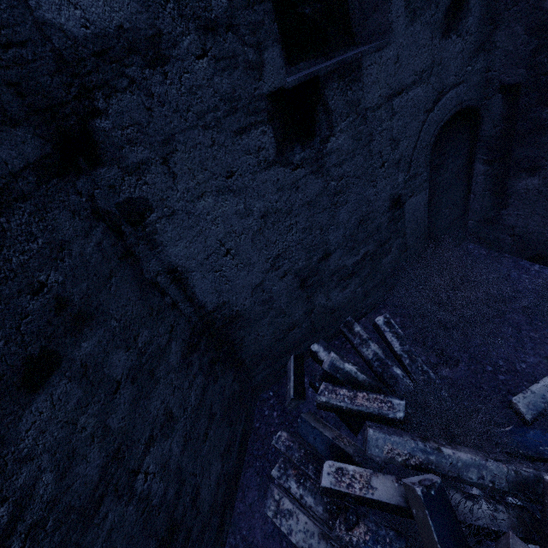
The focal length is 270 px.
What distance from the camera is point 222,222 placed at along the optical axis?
85.7 inches

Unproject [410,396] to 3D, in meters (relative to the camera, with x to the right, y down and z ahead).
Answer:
(1.25, 1.12, 2.50)

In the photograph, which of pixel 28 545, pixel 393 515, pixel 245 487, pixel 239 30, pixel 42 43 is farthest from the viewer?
pixel 245 487

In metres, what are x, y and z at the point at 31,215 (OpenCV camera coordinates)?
(-1.17, -0.28, 1.32)

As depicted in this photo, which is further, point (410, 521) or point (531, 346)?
point (531, 346)

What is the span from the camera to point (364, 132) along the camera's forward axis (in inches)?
97.5

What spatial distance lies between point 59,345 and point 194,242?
42.6 inches

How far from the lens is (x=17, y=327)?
1.19 m

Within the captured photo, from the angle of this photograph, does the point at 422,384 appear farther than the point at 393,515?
Yes

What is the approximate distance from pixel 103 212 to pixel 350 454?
2.59 meters

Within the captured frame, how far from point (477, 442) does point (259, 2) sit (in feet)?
11.2

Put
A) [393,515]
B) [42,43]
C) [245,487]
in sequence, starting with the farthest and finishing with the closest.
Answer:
[245,487] > [393,515] > [42,43]

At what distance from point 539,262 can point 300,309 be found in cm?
311

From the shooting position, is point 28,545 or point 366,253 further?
point 366,253

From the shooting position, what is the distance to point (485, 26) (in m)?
2.65

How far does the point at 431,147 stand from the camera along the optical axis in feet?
9.74

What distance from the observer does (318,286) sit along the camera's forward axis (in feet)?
9.86

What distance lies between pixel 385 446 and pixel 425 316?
5.09 feet

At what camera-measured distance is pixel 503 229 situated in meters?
3.61

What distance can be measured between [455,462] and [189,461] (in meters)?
1.95

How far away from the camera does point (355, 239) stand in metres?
2.99

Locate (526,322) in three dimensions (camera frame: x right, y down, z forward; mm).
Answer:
(2725, 523, 2961)

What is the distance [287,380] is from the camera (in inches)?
124
